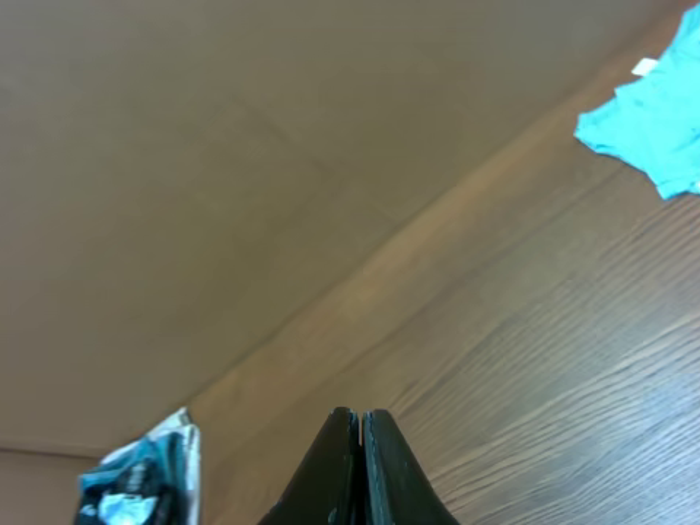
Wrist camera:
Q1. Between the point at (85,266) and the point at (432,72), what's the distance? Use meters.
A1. They're about 0.560 meters apart.

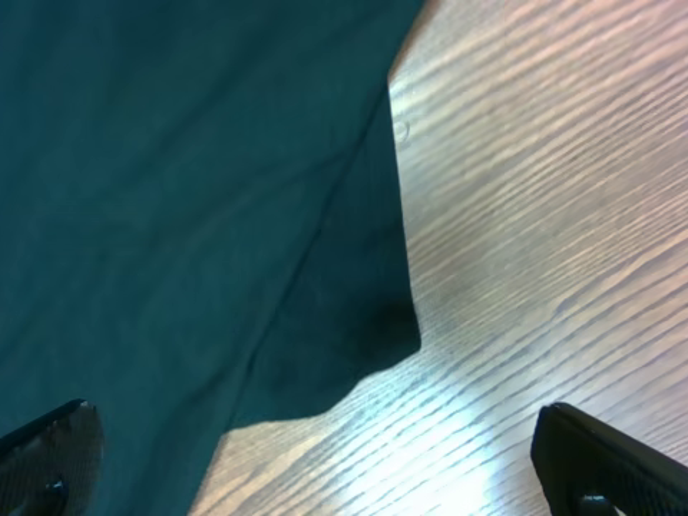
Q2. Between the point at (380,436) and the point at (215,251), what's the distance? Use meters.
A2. They're about 0.166 meters apart.

